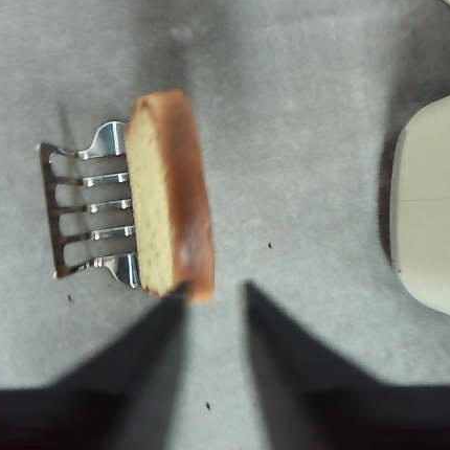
**What forward advance puts the fingertips level with the rack at x=89, y=208? I need it in inches. Return JSON.**
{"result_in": 8.0}

**right shift needed to reach the rack at x=89, y=208? Return JSON.**
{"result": false}

